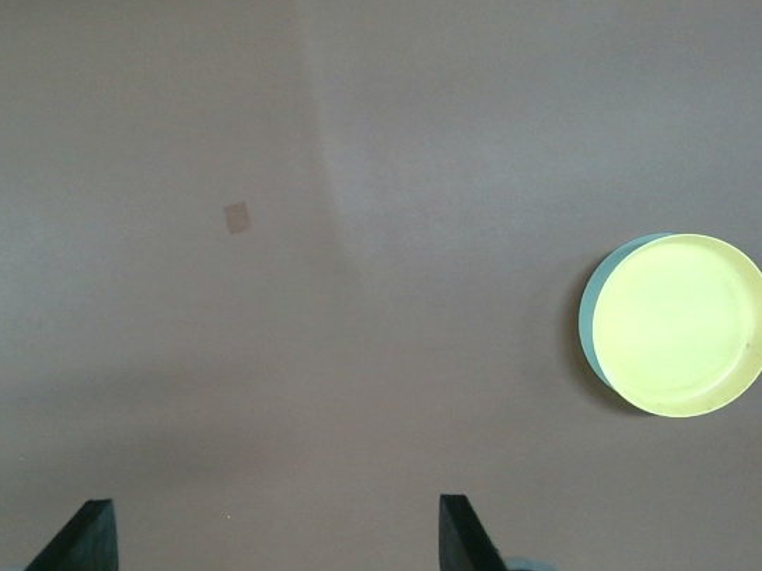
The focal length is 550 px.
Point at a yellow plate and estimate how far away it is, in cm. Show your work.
Location: (679, 308)
Edges: (676, 234), (676, 416)
Size in pixels = 416 - 234 = 182 px
True size: about 18.9 cm
Distance from the camera = focal length * true size / size in pixels = 550 * 18.9 / 182 = 57.1 cm
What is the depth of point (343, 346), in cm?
57.2
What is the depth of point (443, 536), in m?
0.145
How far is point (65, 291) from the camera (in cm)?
56.5
